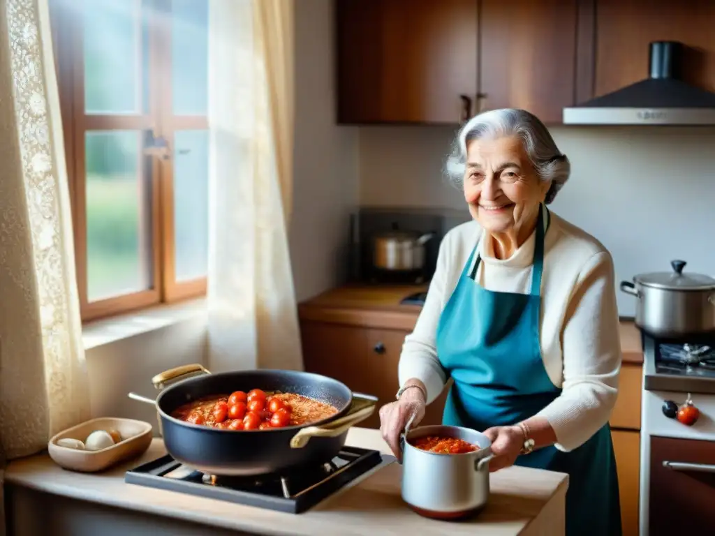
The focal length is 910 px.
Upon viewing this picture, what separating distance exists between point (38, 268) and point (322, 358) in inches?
53.4

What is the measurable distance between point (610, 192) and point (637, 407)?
0.93 meters

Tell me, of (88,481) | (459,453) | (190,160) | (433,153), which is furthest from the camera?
(433,153)

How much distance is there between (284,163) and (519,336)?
1231 mm

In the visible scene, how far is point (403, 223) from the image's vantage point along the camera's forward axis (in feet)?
12.0

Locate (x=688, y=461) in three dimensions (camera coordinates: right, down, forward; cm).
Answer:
(92, 54, 254)

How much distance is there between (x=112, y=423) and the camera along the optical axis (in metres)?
2.07

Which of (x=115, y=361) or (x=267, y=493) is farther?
(x=115, y=361)

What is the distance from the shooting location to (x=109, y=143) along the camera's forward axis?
8.45 feet

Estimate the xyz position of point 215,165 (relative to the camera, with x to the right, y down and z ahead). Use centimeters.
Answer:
(-42, -31, 270)

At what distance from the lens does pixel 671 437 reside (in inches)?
100

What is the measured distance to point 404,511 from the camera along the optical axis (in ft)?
5.27

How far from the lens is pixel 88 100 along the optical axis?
8.11 ft

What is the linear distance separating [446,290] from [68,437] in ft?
2.97

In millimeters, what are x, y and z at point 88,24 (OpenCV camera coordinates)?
(-724, -657, 2449)

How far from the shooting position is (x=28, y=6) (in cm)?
188

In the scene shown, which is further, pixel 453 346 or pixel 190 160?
pixel 190 160

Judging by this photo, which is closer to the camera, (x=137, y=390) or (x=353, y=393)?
(x=353, y=393)

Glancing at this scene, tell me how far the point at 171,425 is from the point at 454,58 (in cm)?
204

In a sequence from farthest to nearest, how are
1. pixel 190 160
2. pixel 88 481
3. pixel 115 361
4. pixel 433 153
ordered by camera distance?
1. pixel 433 153
2. pixel 190 160
3. pixel 115 361
4. pixel 88 481

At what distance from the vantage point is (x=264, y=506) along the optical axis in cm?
160

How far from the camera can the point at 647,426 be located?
2.57 m

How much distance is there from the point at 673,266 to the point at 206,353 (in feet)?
4.91
